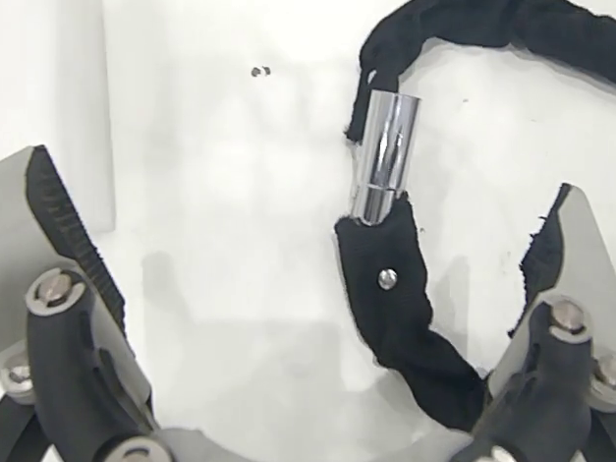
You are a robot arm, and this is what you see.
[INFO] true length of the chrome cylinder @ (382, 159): 4.9 cm
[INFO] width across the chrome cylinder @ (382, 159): 2.0 cm
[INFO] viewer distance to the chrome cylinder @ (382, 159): 16.8 cm
